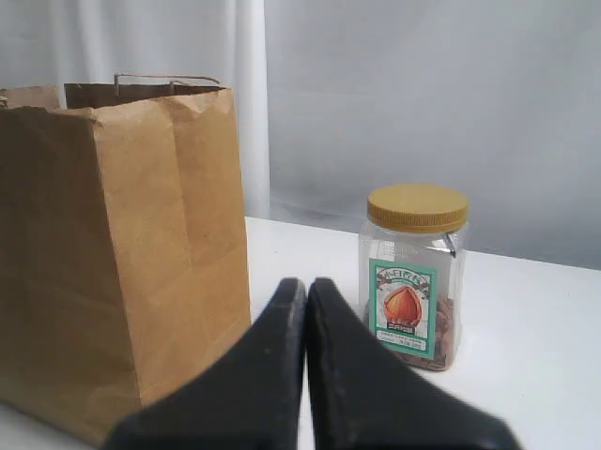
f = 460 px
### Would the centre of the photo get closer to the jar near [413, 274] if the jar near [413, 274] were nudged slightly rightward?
No.

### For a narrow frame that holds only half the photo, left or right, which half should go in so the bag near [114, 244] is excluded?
Right.

